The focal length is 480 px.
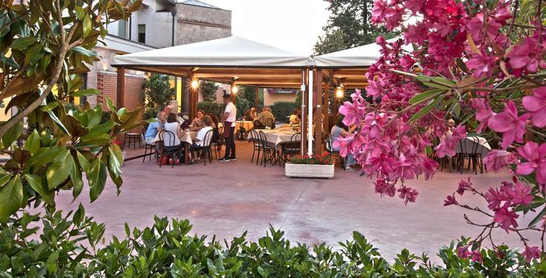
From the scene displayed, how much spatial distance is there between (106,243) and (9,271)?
2739mm

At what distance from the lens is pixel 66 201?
629 centimetres

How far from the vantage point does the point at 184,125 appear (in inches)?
409

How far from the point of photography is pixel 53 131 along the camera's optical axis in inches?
71.9

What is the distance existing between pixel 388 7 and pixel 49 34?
1218 millimetres

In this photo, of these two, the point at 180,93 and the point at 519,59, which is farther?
the point at 180,93

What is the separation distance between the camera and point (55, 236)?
1.85 m

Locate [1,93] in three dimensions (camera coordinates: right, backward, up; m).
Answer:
(-0.87, -1.58, 0.15)

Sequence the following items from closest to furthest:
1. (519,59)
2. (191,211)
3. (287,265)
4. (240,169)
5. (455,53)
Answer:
(519,59), (455,53), (287,265), (191,211), (240,169)

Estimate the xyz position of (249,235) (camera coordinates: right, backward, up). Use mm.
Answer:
(-224, -4661, -926)

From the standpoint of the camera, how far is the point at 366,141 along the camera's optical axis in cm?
110

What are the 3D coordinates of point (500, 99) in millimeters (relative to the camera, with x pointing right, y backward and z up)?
(641, -1321, 111)

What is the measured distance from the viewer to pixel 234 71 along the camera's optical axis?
1235cm

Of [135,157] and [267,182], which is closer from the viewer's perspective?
[267,182]

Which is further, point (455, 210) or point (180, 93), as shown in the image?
point (180, 93)

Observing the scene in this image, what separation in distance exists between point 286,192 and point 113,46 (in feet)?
45.4

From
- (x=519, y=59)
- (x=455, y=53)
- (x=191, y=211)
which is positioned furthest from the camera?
(x=191, y=211)

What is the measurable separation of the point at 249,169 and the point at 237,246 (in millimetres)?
7690

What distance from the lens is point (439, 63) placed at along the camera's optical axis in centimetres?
119

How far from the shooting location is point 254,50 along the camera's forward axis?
29.7ft

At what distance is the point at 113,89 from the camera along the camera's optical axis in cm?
1758

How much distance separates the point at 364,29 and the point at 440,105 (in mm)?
25318

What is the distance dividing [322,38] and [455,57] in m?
24.0
